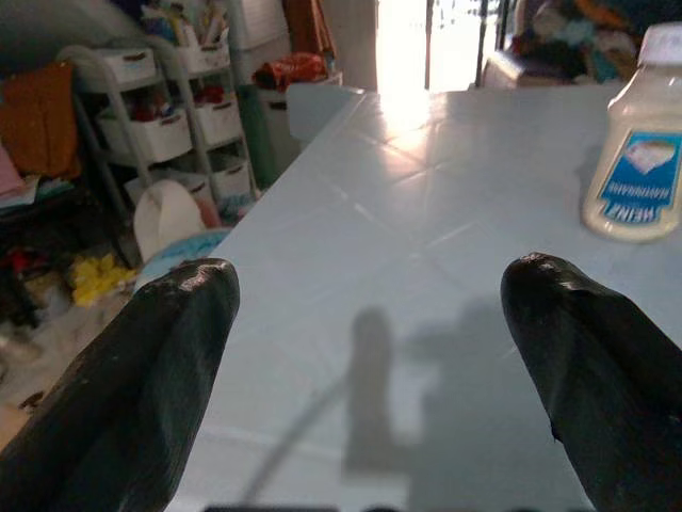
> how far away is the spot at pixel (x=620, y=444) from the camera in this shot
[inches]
about 2.6 in
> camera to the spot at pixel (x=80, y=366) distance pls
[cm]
about 6.4 cm
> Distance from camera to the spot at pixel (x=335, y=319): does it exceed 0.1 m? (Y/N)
Y
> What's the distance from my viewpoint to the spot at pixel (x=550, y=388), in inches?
about 3.3 in
